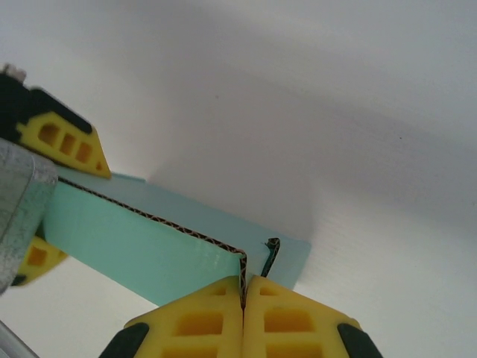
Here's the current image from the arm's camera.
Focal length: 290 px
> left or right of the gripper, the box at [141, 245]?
left
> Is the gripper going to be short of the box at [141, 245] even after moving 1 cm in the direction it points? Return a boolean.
True
